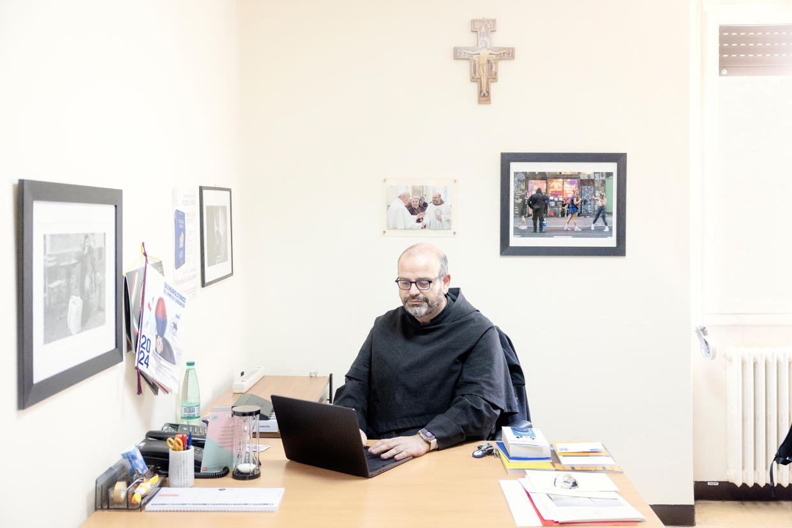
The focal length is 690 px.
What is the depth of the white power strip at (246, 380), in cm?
321.1
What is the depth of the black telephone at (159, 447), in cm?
201.5
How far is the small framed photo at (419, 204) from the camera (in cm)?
355.1
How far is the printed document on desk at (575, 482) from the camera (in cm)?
193.6
